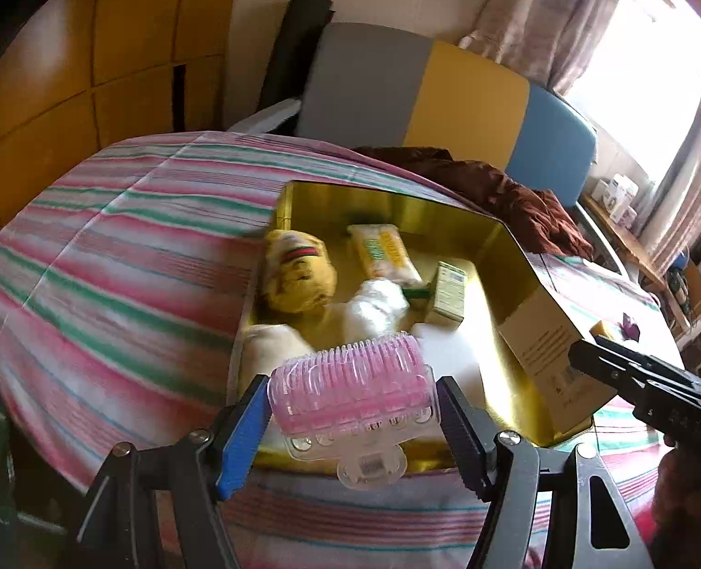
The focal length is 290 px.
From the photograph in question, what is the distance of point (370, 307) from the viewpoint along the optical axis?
200 mm

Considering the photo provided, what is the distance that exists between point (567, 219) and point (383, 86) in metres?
0.714

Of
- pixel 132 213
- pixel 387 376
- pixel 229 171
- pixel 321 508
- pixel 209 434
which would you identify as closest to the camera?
pixel 209 434

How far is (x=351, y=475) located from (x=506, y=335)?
0.153 m

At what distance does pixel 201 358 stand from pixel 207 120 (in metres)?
1.263

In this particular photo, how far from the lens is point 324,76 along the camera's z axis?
79.3cm

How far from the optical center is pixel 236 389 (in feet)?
0.443

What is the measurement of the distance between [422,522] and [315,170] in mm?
462

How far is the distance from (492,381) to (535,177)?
975mm

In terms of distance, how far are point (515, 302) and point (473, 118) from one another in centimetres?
80.6

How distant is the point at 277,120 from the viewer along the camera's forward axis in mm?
719

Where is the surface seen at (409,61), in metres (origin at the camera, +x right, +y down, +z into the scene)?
(0.192, -0.755, 0.726)

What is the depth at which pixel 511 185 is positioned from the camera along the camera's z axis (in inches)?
17.18

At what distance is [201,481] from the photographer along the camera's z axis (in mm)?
48

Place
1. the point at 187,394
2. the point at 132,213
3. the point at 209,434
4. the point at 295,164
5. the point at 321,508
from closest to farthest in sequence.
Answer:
the point at 209,434 < the point at 321,508 < the point at 187,394 < the point at 132,213 < the point at 295,164

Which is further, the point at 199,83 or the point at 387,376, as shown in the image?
the point at 199,83

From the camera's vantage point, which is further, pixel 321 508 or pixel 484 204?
pixel 484 204

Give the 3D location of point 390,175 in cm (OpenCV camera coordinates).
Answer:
(6.9, -19.1, 46.7)

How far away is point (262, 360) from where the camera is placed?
14.5 cm

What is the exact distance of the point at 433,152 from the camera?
1.959ft

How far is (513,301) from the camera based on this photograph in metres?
0.296

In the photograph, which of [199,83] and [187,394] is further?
[199,83]

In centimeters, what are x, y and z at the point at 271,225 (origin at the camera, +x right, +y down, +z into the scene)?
(-6.7, -5.0, 23.3)
